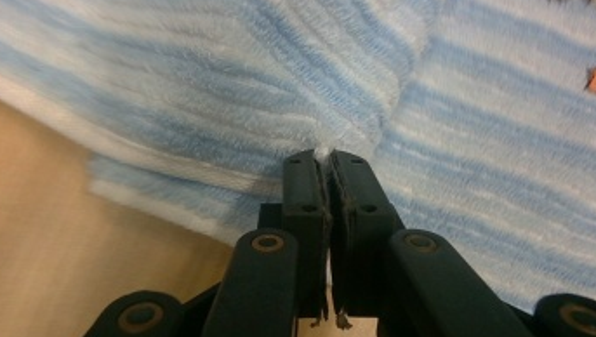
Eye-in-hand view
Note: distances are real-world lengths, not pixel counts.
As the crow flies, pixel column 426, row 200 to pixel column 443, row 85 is 1.5 inches.
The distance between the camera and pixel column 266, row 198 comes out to 4.4 inches.
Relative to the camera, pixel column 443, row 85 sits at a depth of 4.9 inches.
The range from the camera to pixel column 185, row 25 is 4.4 inches.
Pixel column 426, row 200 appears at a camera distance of 4.6 inches.
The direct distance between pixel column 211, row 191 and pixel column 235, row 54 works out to 1.6 inches.
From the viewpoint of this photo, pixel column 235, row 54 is 4.3 inches away.
